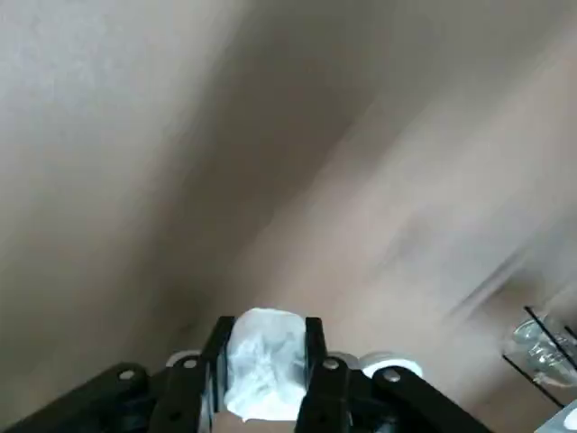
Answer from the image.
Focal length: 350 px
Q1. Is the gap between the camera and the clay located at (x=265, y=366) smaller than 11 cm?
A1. No.

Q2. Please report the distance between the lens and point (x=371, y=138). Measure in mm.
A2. 349

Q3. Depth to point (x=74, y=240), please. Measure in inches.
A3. 14.1

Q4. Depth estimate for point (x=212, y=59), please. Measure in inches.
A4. 11.6

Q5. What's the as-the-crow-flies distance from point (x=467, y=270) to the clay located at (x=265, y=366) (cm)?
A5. 40.4

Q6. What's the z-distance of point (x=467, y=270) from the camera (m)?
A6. 0.459

